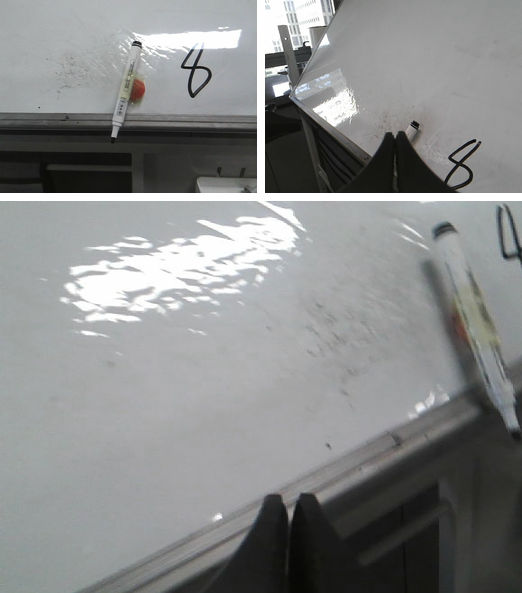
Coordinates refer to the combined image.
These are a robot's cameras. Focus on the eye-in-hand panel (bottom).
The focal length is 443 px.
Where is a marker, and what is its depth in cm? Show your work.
Position in the image: (473, 319)
Opposite edges: (441, 223), (519, 439)
Span in the image = sqrt((519 - 441)^2 + (439 - 223)^2) = 230 px
Physical span: about 14.7 cm
Distance from the camera = focal length * physical span / span in the image = 443 * 14.7 / 230 = 28.3 cm
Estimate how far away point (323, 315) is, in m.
0.27
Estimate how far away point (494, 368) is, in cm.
27.2
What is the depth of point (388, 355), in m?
0.28
